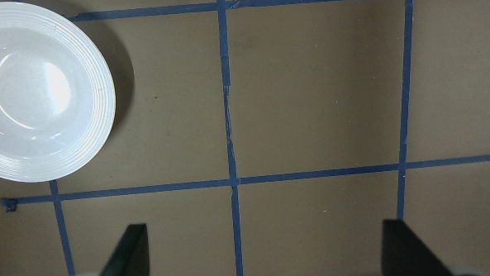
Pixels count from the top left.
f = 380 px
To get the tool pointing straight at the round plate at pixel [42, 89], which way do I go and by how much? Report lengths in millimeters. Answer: 253 mm to the left, 24 mm up
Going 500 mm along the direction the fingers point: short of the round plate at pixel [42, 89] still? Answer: no
